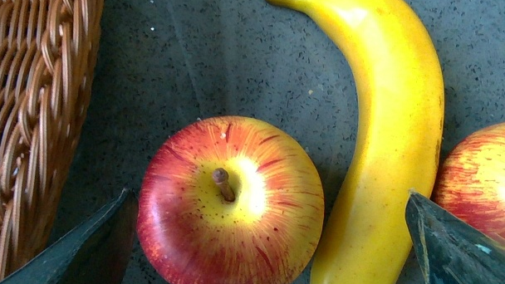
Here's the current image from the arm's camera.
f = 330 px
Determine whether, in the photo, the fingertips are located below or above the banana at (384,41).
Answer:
Below.
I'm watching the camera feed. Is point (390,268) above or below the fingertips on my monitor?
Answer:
Below.
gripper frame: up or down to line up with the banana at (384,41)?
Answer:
Up.
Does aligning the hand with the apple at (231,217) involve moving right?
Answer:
No.
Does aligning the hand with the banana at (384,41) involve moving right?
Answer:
Yes.
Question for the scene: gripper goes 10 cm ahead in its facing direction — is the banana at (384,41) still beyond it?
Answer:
No.
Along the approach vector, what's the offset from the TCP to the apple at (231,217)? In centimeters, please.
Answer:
0.8 cm.
